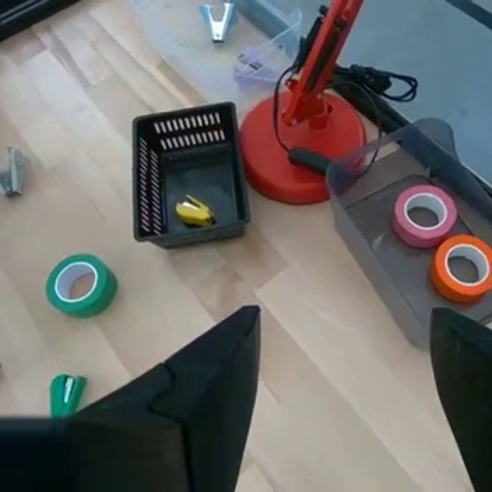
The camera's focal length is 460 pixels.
To be level with the red tape roll at x=425, y=196, the gripper must still advance 14 in.
To grasp the red tape roll at x=425, y=196, the jaws have to slide right.
